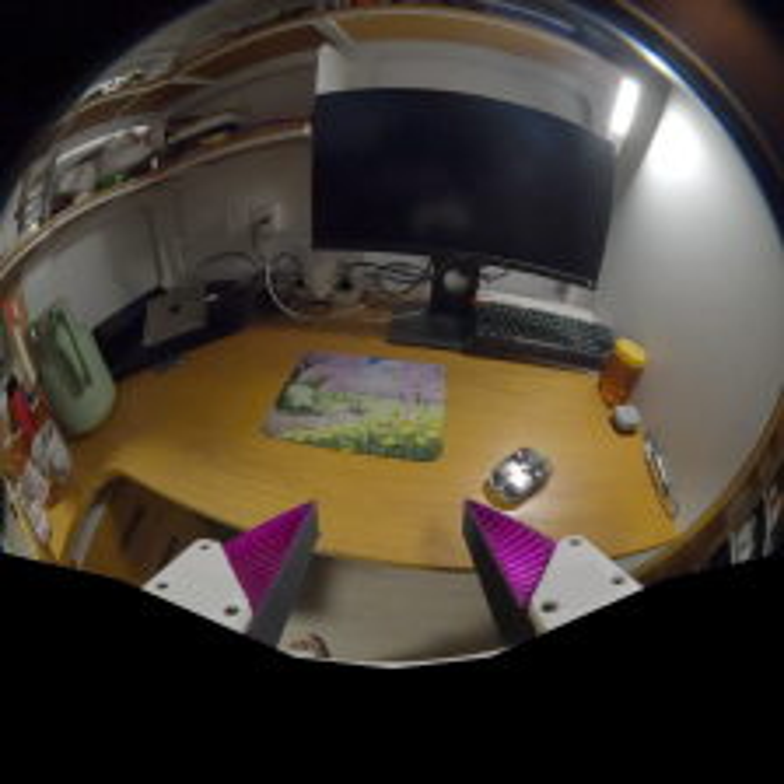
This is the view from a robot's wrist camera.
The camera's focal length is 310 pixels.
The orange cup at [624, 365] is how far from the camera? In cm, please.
It's roughly 44.9cm from the lens.
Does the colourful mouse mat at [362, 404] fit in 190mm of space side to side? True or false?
false
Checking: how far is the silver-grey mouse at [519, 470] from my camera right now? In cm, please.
It's roughly 35.6cm from the lens.
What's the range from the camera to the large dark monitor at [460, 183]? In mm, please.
Close to 417mm.
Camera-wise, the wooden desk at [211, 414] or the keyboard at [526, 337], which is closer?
Should be the wooden desk.
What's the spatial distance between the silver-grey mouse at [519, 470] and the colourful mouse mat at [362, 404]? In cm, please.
Close to 25.4cm.
